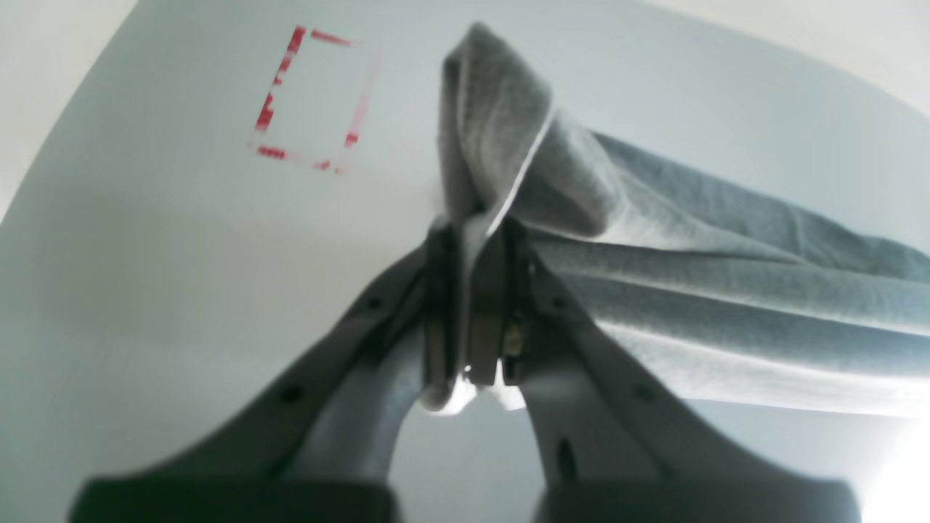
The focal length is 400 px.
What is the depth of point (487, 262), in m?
0.100
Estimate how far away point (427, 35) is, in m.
0.412
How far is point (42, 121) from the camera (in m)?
0.313
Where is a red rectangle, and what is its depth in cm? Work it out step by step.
Pixel: (309, 96)
Opposite edges: (271, 84), (364, 119)
Apparent span = √((364 − 271)² + (119 − 84)²) = 99 px
True span ≈ 9.1 cm
Distance from the camera = focal length × true span ÷ apparent span = 400 × 9.1 ÷ 99 = 36.8 cm
